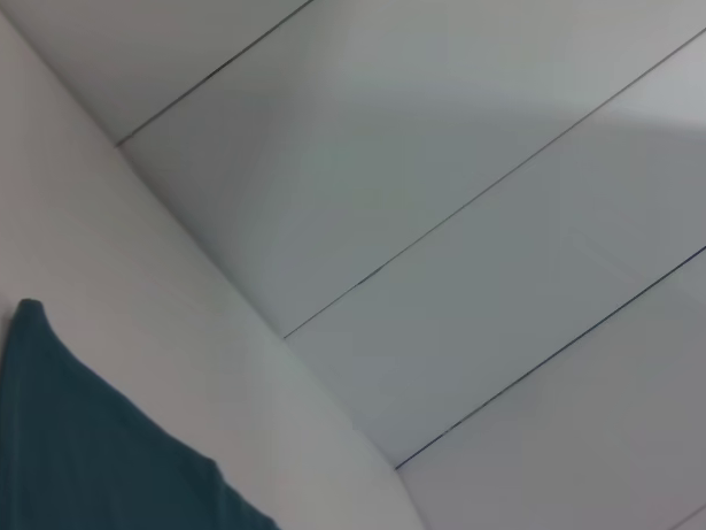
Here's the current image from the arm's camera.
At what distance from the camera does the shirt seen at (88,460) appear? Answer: 36.5 centimeters
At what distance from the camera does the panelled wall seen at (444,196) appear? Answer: 111.2 centimeters
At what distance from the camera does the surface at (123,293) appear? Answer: 59.3 centimeters
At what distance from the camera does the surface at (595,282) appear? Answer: 127.0 centimeters
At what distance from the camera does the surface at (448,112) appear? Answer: 105.6 centimeters
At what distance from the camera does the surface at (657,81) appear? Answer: 113.6 centimeters
